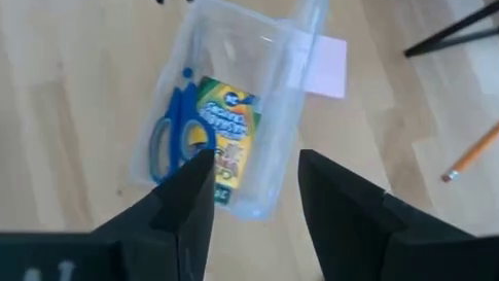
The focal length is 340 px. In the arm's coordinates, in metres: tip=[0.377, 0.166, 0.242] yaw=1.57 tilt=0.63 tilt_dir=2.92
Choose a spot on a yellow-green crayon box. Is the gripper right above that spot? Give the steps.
Yellow-green crayon box: at (224, 103)
Spot straight below the gripper: (201, 189)
Gap right in the image ≈ 0.020 m
Gap up in the image ≈ 0.086 m
Image right, in the arm's axes = (cos(yaw), sin(yaw)) = (cos(1.57), sin(1.57)) = (0.001, 1.000)
Image up, in the arm's axes = (-sin(yaw), cos(yaw)) = (-1.000, 0.001)
Move = gap right × image right + gap up × image up = 0.020 × (0.001, 1.000) + 0.086 × (-1.000, 0.001) = (-0.086, 0.020) m
New position = tip + move = (0.377, 0.166) + (-0.086, 0.020) = (0.291, 0.186) m
Distance to move = √((-0.086)² + 0.020²) = 0.088 m
Lined up (within 0.02 m)? 0.088 ≥ 0.02, so no
